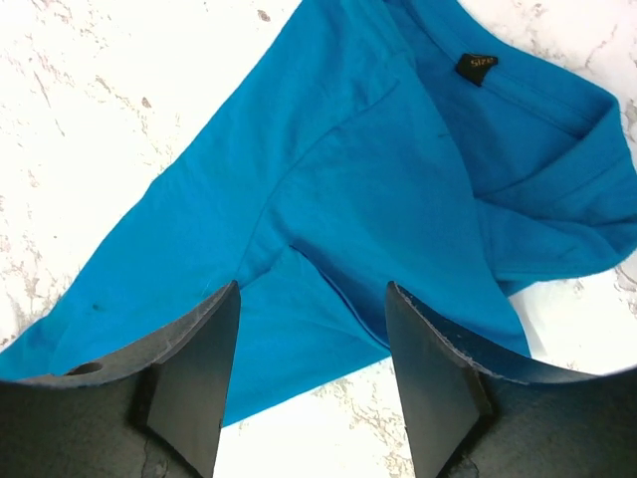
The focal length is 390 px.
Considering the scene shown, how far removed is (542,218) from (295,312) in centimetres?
15.8

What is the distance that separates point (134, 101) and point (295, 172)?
7.11 inches

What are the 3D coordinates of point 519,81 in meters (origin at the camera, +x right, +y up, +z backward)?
(0.105, 0.082, -0.200)

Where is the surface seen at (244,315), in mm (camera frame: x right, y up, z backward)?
(-52, -54, -279)

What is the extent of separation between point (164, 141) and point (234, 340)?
0.778 ft

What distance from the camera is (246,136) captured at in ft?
0.894

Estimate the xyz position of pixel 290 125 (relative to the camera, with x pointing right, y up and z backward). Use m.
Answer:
(-0.017, 0.075, -0.256)

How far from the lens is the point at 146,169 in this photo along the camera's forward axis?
332 millimetres

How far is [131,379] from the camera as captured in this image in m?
0.064

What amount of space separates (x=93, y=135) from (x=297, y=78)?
0.226 metres

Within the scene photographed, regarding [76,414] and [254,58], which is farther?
[254,58]

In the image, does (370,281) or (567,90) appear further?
(370,281)

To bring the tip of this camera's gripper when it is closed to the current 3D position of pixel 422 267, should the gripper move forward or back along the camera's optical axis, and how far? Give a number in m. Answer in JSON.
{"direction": "forward", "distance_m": 0.063}

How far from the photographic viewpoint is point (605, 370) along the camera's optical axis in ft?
0.639

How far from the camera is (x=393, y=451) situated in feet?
0.817

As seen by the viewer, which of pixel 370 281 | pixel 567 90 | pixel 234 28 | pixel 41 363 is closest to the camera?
pixel 567 90

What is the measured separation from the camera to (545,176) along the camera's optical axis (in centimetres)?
19.1

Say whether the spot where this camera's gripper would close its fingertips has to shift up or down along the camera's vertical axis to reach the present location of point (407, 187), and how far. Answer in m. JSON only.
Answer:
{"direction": "up", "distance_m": 0.049}

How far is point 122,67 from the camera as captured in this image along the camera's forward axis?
1.108 feet

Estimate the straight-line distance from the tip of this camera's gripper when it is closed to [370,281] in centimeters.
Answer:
9.2

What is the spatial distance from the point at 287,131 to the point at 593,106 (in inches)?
6.63

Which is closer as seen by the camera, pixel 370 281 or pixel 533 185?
pixel 533 185

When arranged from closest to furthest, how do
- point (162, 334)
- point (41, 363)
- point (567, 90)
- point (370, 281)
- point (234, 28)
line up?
1. point (162, 334)
2. point (567, 90)
3. point (370, 281)
4. point (234, 28)
5. point (41, 363)

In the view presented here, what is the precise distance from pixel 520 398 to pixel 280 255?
0.695 feet

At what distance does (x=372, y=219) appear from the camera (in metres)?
0.224

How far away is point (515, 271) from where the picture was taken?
187mm

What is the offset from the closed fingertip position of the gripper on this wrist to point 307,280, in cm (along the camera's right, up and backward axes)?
(-0.4, -0.5, -10.4)
